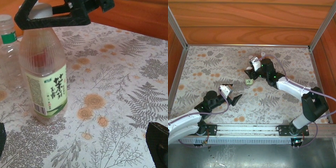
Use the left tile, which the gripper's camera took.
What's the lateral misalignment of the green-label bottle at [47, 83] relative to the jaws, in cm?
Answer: Estimate: 4.1 centimeters to the left.
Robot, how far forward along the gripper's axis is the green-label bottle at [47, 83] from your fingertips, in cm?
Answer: Still 11.7 centimeters.
